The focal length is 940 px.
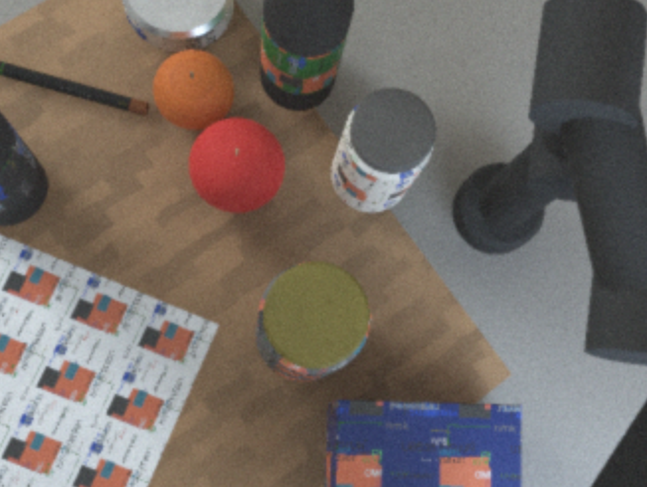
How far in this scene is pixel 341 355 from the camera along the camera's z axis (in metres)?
0.584

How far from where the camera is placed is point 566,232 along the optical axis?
752mm

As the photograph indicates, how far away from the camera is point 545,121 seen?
45.3cm

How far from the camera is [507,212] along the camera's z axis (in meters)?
0.668

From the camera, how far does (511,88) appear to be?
0.771 meters

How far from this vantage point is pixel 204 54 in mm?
705

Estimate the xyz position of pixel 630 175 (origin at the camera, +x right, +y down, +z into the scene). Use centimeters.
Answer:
(14.7, -3.3, 44.2)

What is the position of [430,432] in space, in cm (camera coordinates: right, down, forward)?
(7.2, 12.7, 63.7)

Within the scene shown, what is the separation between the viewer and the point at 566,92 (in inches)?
16.58

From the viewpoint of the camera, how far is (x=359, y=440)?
63.2cm

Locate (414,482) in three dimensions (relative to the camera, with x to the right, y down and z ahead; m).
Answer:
(0.061, 0.157, 0.630)

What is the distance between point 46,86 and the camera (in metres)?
0.730
